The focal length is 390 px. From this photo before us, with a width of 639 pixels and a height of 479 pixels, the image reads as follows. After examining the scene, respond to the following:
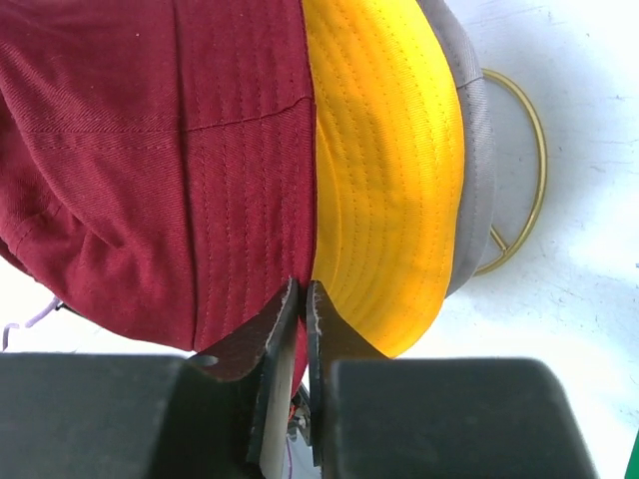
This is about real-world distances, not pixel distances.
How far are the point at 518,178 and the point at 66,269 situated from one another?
243 mm

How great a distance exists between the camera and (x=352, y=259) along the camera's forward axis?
0.554 ft

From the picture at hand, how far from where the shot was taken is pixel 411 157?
0.148 m

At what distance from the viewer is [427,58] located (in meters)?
0.137

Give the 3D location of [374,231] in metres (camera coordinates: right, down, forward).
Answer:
(0.023, -0.006, 0.163)

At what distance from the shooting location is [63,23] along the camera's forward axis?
132 millimetres

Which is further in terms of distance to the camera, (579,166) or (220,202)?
(579,166)

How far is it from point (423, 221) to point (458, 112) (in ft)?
0.139

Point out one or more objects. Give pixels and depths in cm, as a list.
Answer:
- gold stand (544, 165): 21.8 cm
- grey hat (471, 150): 15.0 cm

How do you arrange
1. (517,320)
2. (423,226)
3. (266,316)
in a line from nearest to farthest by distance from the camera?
(266,316) → (423,226) → (517,320)

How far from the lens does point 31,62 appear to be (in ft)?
0.416

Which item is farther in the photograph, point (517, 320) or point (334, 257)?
point (517, 320)

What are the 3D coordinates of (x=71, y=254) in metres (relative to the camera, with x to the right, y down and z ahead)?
(-0.104, 0.004, 0.161)

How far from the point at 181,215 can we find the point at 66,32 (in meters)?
0.072

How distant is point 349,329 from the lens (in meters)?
0.094

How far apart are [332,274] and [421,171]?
2.21 inches

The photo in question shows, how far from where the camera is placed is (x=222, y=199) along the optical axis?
0.461ft

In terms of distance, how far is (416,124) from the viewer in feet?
0.471
